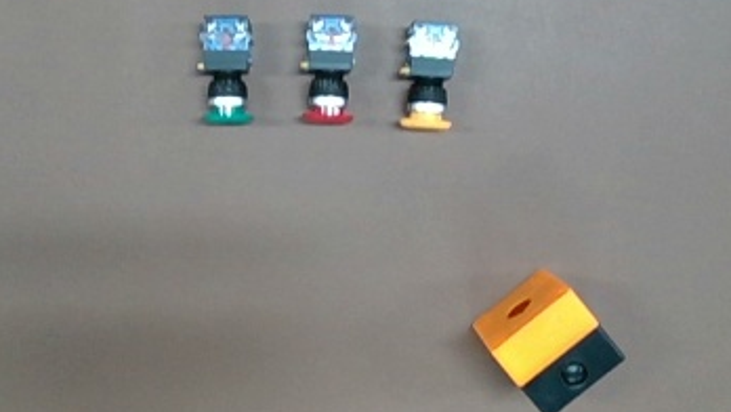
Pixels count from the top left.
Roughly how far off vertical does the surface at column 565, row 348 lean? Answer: approx. 89°
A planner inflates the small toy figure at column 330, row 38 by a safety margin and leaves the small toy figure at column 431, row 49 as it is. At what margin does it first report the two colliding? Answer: approx. 3.7 centimeters
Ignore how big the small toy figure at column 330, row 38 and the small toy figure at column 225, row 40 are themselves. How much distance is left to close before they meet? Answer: approx. 3.7 centimeters
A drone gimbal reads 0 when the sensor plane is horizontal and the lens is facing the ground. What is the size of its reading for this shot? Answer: approx. 8°
